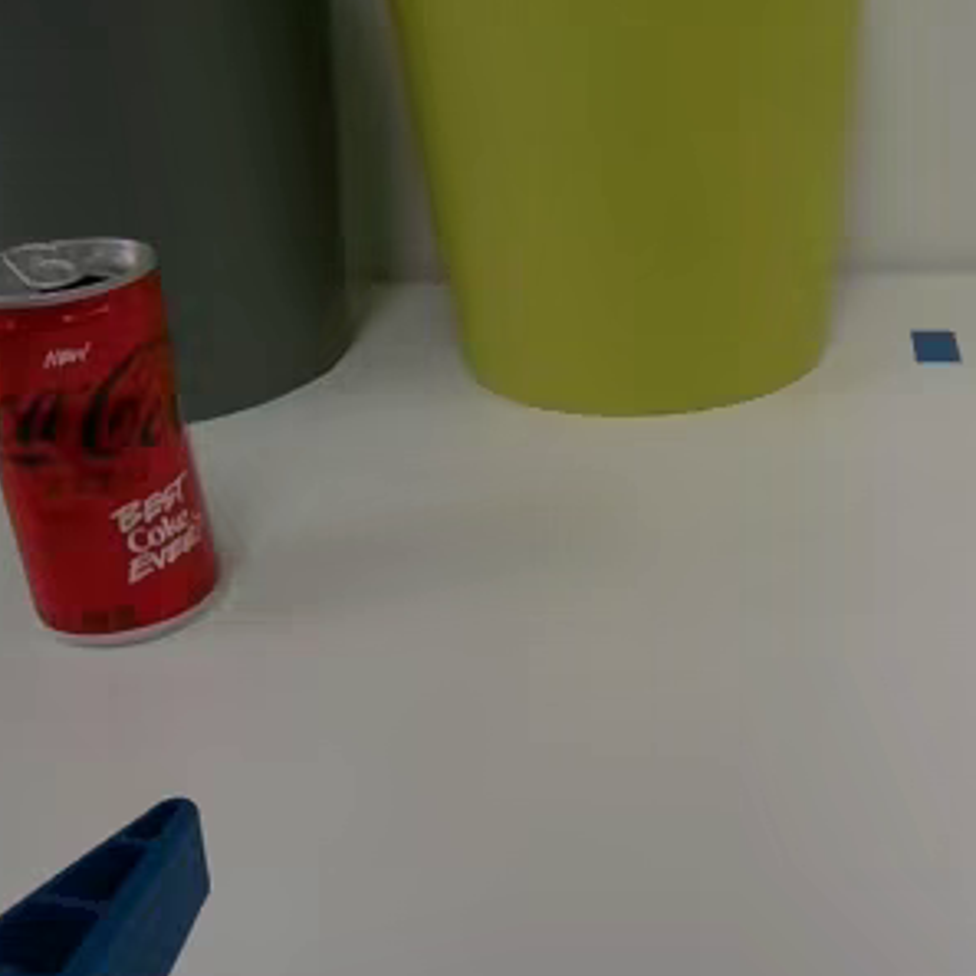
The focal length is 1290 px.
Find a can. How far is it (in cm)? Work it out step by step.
Position in the image: (83, 438)
Endpoints: (44, 244), (124, 637)
Apparent size = √((124 - 44)² + (637 - 244)²) = 401 px
Real size ≈ 11.1 cm
Depth = focal length · real size / apparent size = 1290 · 11.1 / 401 = 35.7 cm
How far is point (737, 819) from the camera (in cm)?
29.2
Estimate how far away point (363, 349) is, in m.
0.578
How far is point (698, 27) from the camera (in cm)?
42.9
